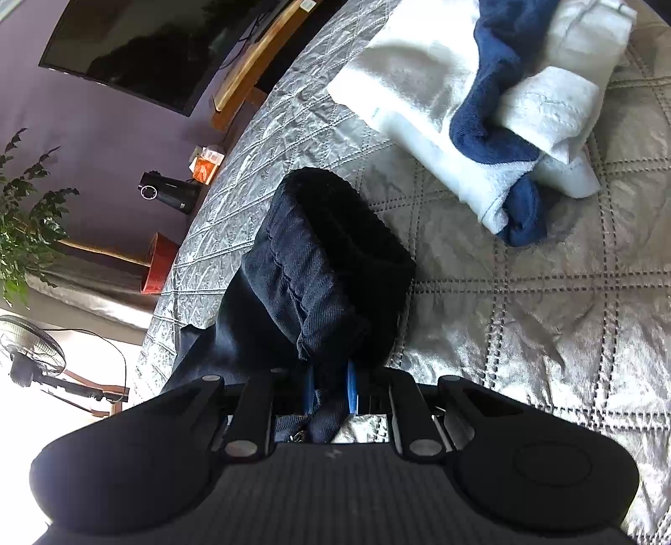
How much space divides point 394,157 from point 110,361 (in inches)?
58.76

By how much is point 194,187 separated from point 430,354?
3.952 feet

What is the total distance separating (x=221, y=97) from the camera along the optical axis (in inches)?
30.04

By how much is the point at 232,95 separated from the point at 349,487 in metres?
0.935

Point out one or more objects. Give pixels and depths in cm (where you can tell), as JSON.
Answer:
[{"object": "potted plant", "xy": [25, 234]}, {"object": "dark television", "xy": [139, 45]}, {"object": "purple wall", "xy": [97, 138], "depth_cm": 90.4}, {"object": "ribbed cuff", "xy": [335, 218]}, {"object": "fan", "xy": [31, 348]}]

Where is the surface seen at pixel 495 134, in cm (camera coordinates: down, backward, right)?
(-4.8, -8.1, 5.1)

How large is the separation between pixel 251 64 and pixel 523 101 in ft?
2.899

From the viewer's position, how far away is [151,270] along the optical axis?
3.273ft

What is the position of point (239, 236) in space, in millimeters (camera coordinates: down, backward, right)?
(-59, -361, -112)

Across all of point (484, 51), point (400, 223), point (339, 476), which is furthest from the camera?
point (400, 223)

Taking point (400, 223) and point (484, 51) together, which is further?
point (400, 223)

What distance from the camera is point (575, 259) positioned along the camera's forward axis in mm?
102

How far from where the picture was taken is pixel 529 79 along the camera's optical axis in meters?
0.069

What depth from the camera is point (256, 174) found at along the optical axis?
0.373 metres

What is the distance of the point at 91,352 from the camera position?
3.511 feet

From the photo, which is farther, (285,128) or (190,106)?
(190,106)

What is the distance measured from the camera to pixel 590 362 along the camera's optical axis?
0.089 meters

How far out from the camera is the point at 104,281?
109.1cm
